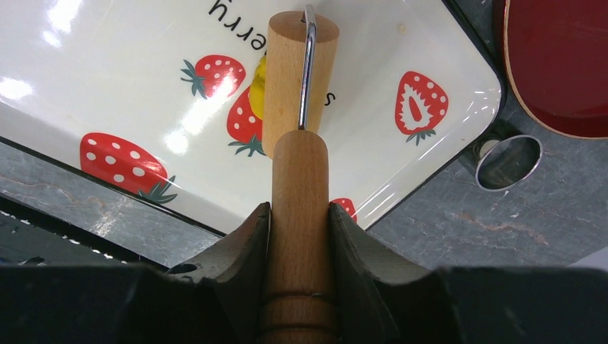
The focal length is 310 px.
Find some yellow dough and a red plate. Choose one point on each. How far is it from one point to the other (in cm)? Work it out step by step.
Yellow dough: at (256, 91), depth ≈ 22.7 cm
Red plate: at (551, 32), depth ≈ 24.1 cm
Difference in the image plane ≈ 23.5 cm
Depth difference = 24.1 - 22.7 = 1.4 cm
Straight-line distance = √(difference in the image plane² + depth difference²) = √(23.5² + 1.4²) = 23.5 cm
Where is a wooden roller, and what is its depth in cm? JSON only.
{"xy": [285, 26], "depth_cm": 17.0}
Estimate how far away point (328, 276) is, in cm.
11.3
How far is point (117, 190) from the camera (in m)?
0.255
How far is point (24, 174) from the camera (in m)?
0.246
